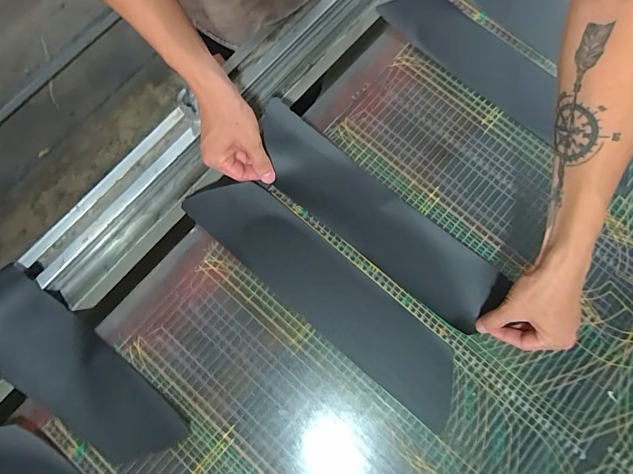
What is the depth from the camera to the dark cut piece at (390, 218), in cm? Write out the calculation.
Edge pixels: (260, 118), (498, 305)
Physical span across the view ≈ 39.1 cm
Span in pixels = √((498 - 260)² + (305 - 118)²) = 303 px
Focal length ≈ 370 px
Depth = focal length · physical span / span in pixels = 370 · 39.1 / 303 = 47.7 cm
